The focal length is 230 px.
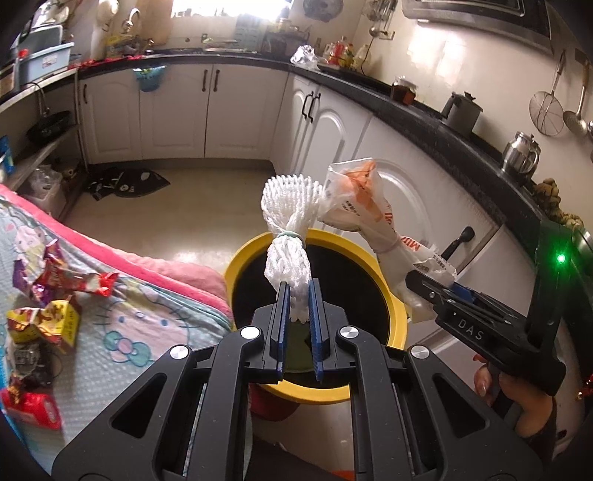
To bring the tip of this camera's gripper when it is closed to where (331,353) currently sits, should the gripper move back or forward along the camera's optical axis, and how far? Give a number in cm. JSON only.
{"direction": "back", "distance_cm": 6.0}

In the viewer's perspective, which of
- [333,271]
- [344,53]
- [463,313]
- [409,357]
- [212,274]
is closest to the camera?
[409,357]

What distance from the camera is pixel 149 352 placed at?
0.150m

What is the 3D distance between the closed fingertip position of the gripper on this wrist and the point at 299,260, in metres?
0.020

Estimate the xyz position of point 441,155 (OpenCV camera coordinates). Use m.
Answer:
(0.230, -0.128, 0.295)

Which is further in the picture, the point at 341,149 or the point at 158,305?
the point at 341,149

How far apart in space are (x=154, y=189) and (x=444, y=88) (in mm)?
1598

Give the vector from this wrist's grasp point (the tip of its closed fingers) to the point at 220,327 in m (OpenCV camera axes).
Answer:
(-0.070, 0.049, 0.059)

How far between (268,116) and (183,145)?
1.742 feet

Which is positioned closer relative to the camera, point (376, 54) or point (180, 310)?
point (180, 310)

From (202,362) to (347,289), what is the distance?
363 millimetres

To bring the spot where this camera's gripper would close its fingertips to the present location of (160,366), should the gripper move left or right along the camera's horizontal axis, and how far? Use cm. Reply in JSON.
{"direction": "left", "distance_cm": 4.2}

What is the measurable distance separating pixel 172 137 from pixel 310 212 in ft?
4.244

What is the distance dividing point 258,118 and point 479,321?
1336 millimetres

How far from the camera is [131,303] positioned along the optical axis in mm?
172

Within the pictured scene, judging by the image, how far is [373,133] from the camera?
1.566 ft

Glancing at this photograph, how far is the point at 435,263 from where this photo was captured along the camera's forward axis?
0.636 feet

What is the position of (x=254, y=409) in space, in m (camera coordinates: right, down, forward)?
(-0.086, 0.355, 0.362)

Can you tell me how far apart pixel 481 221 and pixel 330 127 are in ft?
1.847

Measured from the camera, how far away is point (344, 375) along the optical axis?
2.48 inches

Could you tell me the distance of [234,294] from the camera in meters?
0.277

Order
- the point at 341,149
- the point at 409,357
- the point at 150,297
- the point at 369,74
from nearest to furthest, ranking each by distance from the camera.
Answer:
the point at 409,357, the point at 150,297, the point at 341,149, the point at 369,74

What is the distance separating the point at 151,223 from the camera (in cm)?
94.5

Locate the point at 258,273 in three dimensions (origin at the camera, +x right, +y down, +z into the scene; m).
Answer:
(-0.060, 0.060, 0.355)

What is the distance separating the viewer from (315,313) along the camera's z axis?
0.293 feet

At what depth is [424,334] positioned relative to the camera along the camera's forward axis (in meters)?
0.348
